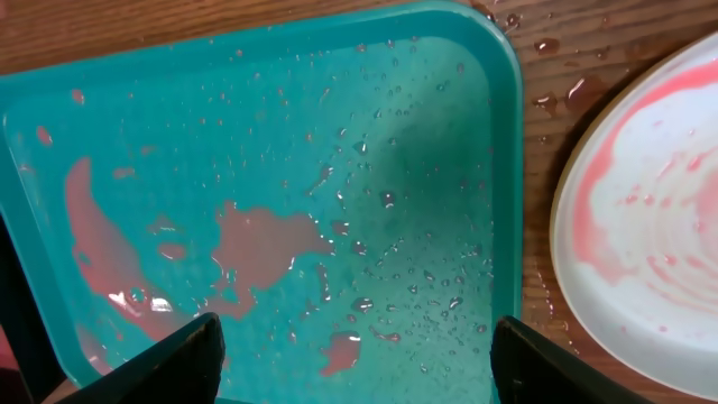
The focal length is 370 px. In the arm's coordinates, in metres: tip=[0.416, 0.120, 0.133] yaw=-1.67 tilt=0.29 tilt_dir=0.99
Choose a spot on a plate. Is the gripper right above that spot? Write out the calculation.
Plate: at (662, 225)
Spot straight below the gripper: (414, 195)
Offset right in the image ≈ 0.127 m
Offset up in the image ≈ -0.003 m
Image right, in the arm's axes = (cos(yaw), sin(yaw)) = (cos(-1.67), sin(-1.67)) = (-0.099, -0.995)
Image up, in the arm's axes = (-sin(yaw), cos(yaw)) = (0.995, -0.099)
Move = offset right * image right + offset up * image up = 0.127 * (-0.099, -0.995) + (-0.003) * (0.995, -0.099) = (-0.016, -0.126) m
Goal = tip + move = (0.416, 0.120) + (-0.016, -0.126) = (0.400, -0.006) m
Length of the move = sqrt((-0.016)^2 + (-0.126)^2) = 0.127 m
Lined up (within 0.02 m)? 0.127 >= 0.02, so no
